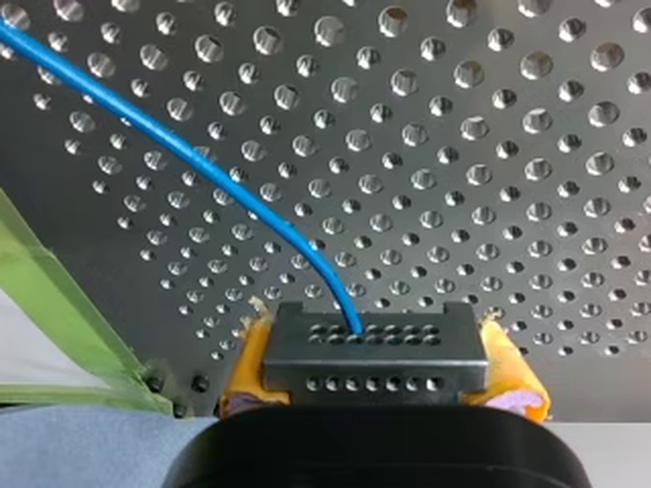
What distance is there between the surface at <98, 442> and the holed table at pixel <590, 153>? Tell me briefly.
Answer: Close to 15.5in.
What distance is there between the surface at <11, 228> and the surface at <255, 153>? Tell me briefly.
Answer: Close to 5.1in.
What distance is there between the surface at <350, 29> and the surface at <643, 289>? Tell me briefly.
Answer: Close to 6.3in.
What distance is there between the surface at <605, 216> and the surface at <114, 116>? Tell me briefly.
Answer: Close to 7.2in.
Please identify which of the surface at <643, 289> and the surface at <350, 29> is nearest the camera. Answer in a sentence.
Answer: I'd say the surface at <350, 29>.
